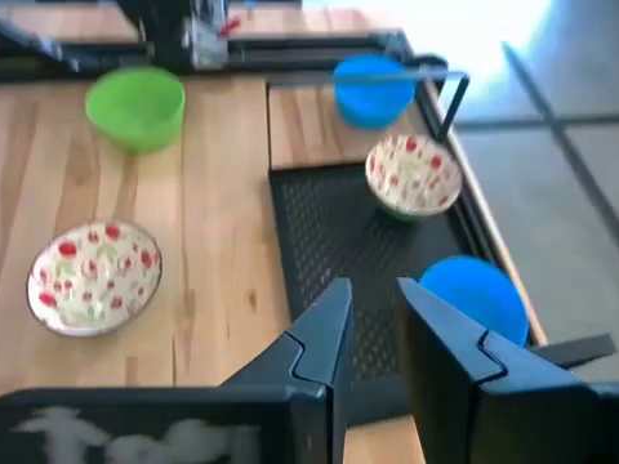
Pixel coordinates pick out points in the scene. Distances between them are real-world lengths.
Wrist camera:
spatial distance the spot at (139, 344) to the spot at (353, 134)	0.39 m
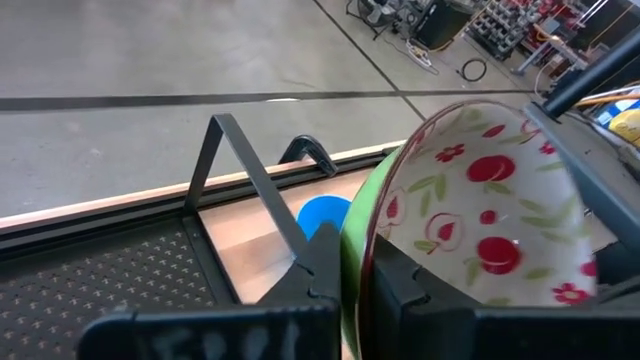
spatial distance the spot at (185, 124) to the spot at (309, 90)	1.00 m
